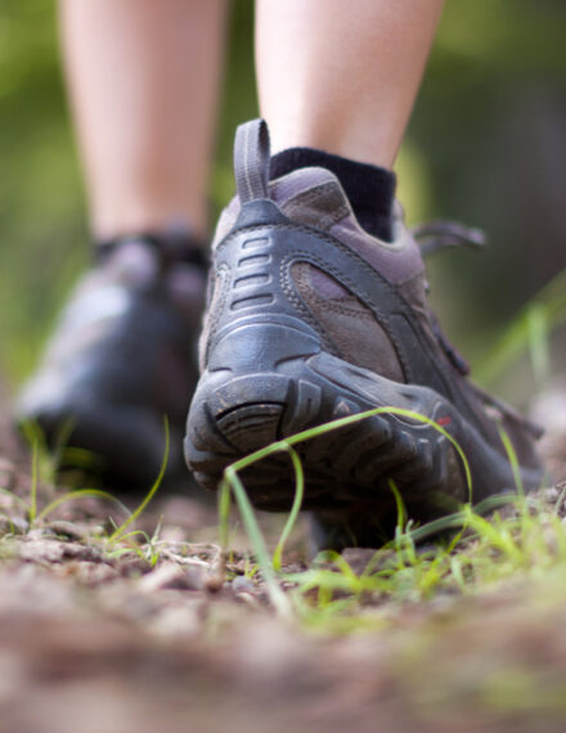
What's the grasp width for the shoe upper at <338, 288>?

The span of the shoe upper at <338, 288> from edge to edge is 106 mm.

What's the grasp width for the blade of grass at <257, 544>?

A gripper closing on the blade of grass at <257, 544> needs an opening of about 4 mm.

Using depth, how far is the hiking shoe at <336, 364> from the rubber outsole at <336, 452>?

From the hiking shoe at <336, 364> to the rubber outsole at <336, 452> it is 36 mm.

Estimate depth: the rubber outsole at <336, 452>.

Relative to the camera, the rubber outsole at <336, 452> sits at a depth of 520 mm.

